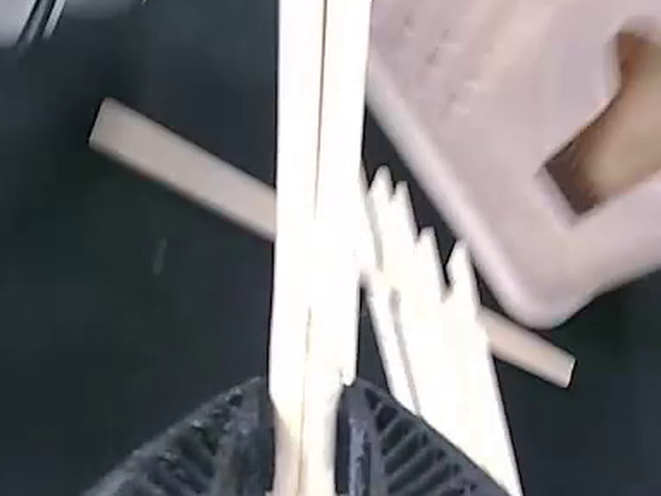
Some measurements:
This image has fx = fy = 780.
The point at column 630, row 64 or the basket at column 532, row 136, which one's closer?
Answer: point at column 630, row 64
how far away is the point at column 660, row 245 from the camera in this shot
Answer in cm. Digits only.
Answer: 23.2
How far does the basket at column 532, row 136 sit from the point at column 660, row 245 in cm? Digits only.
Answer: 5.1
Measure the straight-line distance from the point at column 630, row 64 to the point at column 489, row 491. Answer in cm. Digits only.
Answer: 14.3
